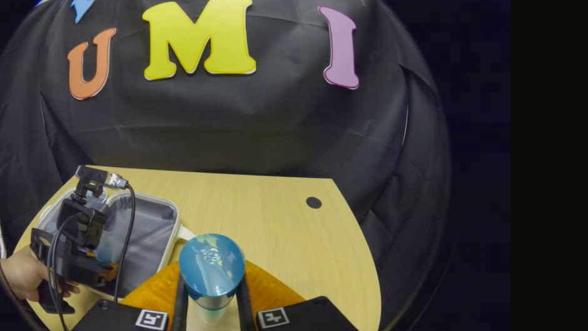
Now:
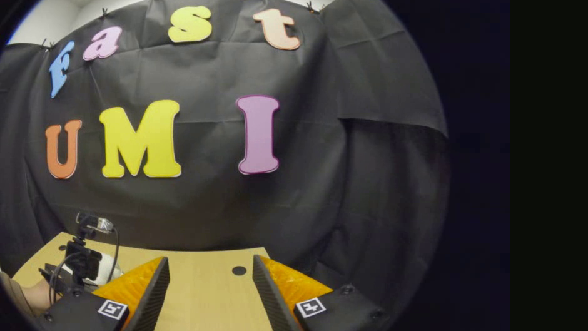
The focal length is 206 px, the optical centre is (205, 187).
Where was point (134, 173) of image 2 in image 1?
[190, 69]
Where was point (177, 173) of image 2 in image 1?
[251, 69]
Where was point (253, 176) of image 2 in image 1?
[335, 88]
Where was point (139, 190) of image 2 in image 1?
[196, 92]
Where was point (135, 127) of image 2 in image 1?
[193, 19]
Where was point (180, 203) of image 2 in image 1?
[251, 106]
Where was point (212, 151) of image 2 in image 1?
[292, 50]
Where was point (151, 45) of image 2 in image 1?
out of view
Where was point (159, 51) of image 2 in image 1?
out of view
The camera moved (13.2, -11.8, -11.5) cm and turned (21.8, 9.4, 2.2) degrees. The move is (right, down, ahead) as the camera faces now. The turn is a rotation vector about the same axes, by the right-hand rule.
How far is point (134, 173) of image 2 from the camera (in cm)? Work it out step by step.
In image 1: (190, 69)
Lens distortion: too large to triangulate
Estimated depth ≈ 77.5 cm
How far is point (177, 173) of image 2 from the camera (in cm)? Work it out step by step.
In image 1: (251, 69)
Lens distortion: too large to triangulate
Estimated depth ≈ 76.9 cm
